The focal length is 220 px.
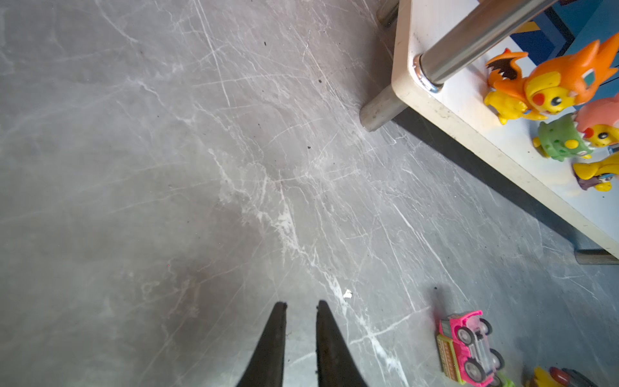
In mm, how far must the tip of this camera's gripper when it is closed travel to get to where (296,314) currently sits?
56

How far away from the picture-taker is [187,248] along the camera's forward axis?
0.126 m

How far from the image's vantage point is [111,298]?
107 mm

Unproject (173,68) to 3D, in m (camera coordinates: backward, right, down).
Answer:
(-0.148, -0.088, -0.077)

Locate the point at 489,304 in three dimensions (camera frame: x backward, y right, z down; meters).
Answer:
(-0.233, 0.203, 0.116)

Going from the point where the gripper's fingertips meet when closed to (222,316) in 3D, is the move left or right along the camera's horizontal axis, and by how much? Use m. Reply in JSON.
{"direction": "left", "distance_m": 0.045}

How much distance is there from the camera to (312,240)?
162 millimetres

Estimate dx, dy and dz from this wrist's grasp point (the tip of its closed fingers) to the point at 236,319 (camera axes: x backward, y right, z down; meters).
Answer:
(-0.034, -0.038, 0.021)

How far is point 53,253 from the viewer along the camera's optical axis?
0.102 metres

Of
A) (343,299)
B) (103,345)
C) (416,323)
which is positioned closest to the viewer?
(103,345)

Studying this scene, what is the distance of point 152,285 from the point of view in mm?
115

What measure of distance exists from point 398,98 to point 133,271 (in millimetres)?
210

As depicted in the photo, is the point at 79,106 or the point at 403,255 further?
the point at 403,255

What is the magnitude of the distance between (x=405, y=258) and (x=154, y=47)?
0.249 m

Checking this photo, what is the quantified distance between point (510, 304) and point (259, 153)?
1.056 feet

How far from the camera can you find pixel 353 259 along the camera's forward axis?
0.568ft

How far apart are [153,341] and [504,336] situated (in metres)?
0.324

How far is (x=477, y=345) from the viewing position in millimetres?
164

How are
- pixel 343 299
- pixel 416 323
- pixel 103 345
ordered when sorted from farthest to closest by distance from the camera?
1. pixel 416 323
2. pixel 343 299
3. pixel 103 345

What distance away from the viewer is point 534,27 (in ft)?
1.427

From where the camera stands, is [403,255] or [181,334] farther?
[403,255]

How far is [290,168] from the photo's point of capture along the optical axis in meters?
0.168

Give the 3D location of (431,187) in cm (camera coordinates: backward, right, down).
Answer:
(-23.8, 14.3, -0.2)

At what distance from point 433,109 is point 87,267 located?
23.4 centimetres

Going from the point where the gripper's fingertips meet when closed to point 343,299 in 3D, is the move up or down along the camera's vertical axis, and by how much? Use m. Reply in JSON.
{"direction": "down", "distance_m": 0.025}

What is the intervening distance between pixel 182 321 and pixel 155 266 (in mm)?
32

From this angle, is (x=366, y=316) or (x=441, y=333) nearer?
(x=366, y=316)
